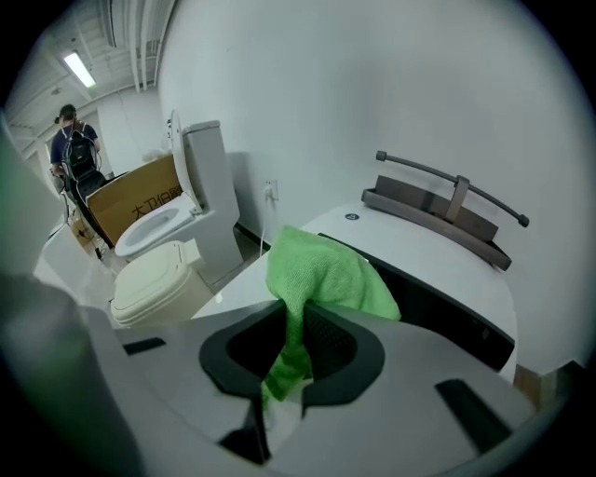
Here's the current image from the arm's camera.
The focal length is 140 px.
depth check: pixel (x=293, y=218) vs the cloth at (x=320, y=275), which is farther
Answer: pixel (x=293, y=218)
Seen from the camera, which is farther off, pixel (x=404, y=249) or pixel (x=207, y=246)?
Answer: pixel (x=207, y=246)
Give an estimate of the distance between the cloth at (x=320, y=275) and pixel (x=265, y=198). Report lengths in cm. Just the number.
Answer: 53.5
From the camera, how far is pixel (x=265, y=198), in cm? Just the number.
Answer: 58.3
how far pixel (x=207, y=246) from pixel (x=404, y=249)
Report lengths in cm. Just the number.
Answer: 66.7
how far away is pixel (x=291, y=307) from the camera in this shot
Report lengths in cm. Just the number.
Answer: 9.6
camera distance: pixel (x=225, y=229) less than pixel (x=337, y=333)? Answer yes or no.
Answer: no
